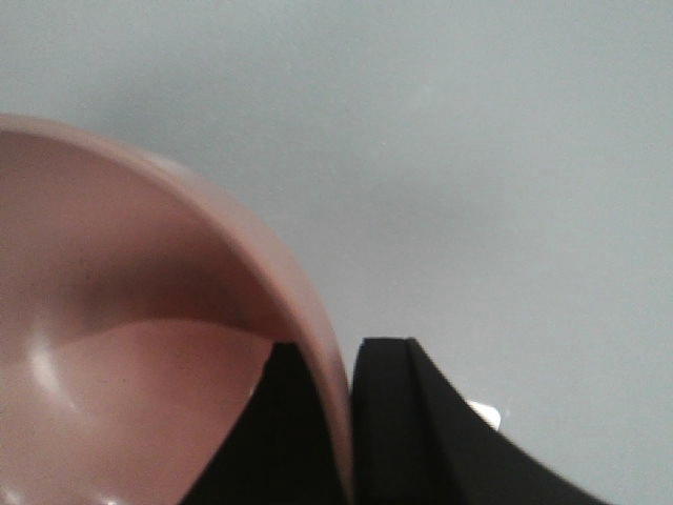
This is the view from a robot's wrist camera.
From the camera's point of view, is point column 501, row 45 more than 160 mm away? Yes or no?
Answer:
Yes.
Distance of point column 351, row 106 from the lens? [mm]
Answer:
Estimated at 234 mm.
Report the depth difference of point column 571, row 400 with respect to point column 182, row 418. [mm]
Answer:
Estimated 64 mm.
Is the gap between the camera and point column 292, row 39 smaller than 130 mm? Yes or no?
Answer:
No.
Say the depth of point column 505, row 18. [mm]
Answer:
The camera is 234 mm from point column 505, row 18.
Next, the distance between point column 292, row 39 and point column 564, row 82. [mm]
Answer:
Roughly 124 mm.
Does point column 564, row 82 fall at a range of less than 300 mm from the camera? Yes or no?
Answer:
Yes.
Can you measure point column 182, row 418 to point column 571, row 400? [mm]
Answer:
My estimate is 165 mm.
